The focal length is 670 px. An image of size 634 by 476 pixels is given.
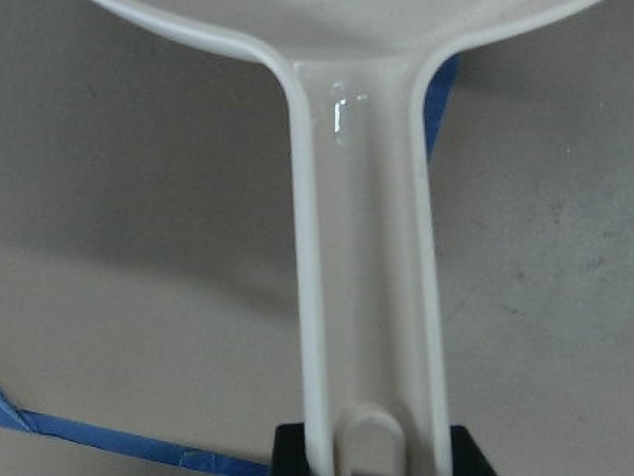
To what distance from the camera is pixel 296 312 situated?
264mm

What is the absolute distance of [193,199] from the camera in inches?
9.98

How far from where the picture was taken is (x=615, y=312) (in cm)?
26.9

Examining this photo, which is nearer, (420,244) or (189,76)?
(420,244)

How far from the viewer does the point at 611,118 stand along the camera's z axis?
25.2cm

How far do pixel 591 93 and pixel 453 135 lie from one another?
5.3cm

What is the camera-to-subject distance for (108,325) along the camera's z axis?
0.863 feet

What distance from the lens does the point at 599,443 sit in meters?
0.281

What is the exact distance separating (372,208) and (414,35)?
79mm

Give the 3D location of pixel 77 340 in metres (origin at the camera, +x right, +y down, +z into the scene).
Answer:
(-0.093, 0.040, 0.264)

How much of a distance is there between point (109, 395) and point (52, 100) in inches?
4.56

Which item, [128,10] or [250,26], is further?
[250,26]

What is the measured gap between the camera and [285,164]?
25.3 cm

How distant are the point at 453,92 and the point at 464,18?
4.4 centimetres

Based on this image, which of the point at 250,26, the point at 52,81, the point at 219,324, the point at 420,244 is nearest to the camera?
the point at 420,244

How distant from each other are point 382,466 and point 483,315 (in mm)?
71

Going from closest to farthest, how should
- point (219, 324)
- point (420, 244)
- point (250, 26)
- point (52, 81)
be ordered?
point (420, 244) → point (250, 26) → point (52, 81) → point (219, 324)

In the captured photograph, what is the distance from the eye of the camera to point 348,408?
146mm

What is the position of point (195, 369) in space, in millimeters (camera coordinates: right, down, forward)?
(-48, 52, 268)

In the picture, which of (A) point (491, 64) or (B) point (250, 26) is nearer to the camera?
(B) point (250, 26)

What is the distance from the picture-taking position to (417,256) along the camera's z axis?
5.83 inches

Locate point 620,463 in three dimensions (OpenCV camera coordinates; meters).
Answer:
(0.128, 0.095, 0.283)

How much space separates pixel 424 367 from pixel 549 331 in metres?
0.144
